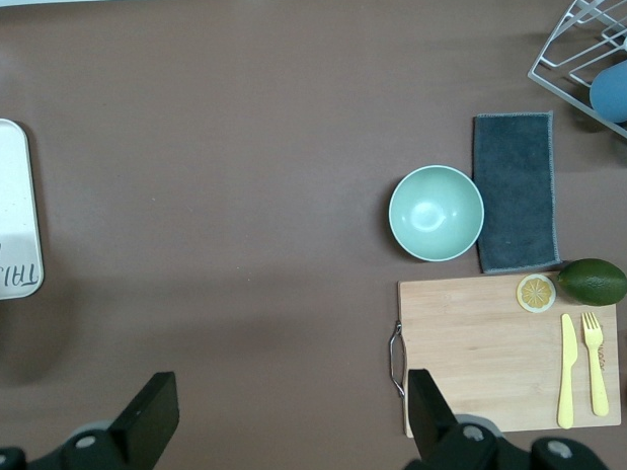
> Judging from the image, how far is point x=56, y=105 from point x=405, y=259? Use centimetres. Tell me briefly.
A string stretched from point x=56, y=105 to point x=405, y=259 would measure 57.4 centimetres.
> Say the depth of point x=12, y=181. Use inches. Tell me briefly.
Point x=12, y=181 sits 23.0 inches from the camera.
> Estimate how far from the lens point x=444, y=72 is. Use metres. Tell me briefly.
The camera is separated from point x=444, y=72 by 0.589 metres.
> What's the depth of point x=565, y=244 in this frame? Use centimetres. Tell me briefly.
The camera is separated from point x=565, y=244 by 59.2 centimetres.
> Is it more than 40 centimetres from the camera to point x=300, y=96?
yes
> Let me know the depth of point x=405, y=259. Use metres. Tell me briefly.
Point x=405, y=259 has a depth from the camera of 0.592 metres.
